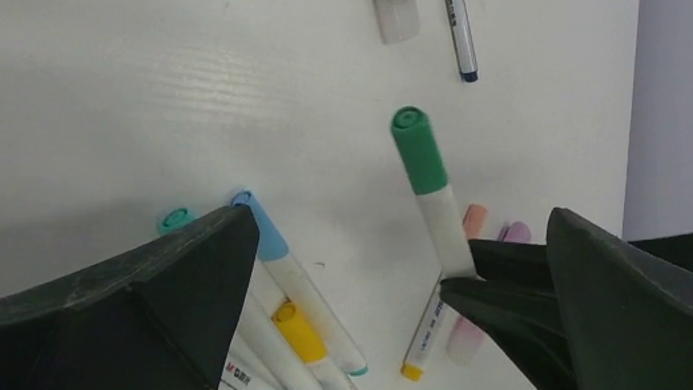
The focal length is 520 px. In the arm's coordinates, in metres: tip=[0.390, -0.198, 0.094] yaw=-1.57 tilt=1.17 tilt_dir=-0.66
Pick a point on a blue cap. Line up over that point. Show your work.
Blue cap: at (272, 244)
Spot straight below the gripper: (218, 190)
Error right in the image ≈ 0.019 m
Error up in the image ≈ -0.024 m
Image right, in the arm's axes = (cos(yaw), sin(yaw)) = (cos(-1.57), sin(-1.57)) = (0.001, -1.000)
Image up, in the arm's axes = (-sin(yaw), cos(yaw)) = (1.000, 0.001)
Move = error right × image right + error up × image up = 0.019 × (0.001, -1.000) + (-0.024) × (1.000, 0.001) = (-0.024, -0.019) m
Goal = tip + move = (0.390, -0.198) + (-0.024, -0.019) = (0.366, -0.217) m
Length of the move = √((-0.024)² + (-0.019)²) = 0.031 m
Lined up to begin with (within 0.02 m)? 0.031 ≥ 0.02, so no
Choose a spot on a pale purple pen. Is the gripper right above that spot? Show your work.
Pale purple pen: at (467, 337)
Spot straight below the gripper: (218, 190)
Error right in the image ≈ 0.192 m
Error up in the image ≈ -0.124 m
Image right, in the arm's axes = (cos(yaw), sin(yaw)) = (cos(-1.57), sin(-1.57)) = (0.001, -1.000)
Image up, in the arm's axes = (-sin(yaw), cos(yaw)) = (1.000, 0.001)
Move = error right × image right + error up × image up = 0.192 × (0.001, -1.000) + (-0.124) × (1.000, 0.001) = (-0.124, -0.192) m
Goal = tip + move = (0.390, -0.198) + (-0.124, -0.192) = (0.266, -0.390) m
Length of the move = √((-0.124)² + (-0.192)²) = 0.229 m
Lined up (within 0.02 m)? 0.229 ≥ 0.02, so no
